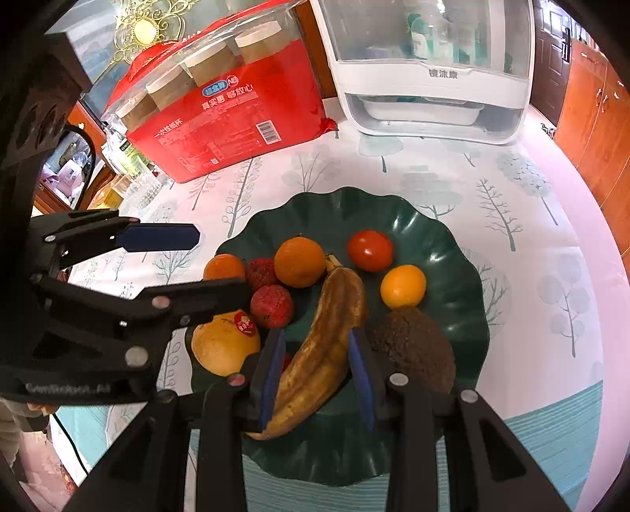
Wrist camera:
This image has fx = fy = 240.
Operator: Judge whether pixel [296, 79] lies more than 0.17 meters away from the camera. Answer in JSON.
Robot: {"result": true}
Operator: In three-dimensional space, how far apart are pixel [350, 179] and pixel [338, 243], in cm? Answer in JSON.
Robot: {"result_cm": 9.4}
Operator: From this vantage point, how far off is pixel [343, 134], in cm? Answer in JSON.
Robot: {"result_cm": 29.9}
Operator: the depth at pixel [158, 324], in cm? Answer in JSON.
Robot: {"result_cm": 7.3}
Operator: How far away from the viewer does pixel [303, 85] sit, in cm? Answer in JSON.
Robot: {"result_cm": 23.4}
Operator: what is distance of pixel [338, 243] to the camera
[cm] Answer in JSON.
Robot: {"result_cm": 20.7}
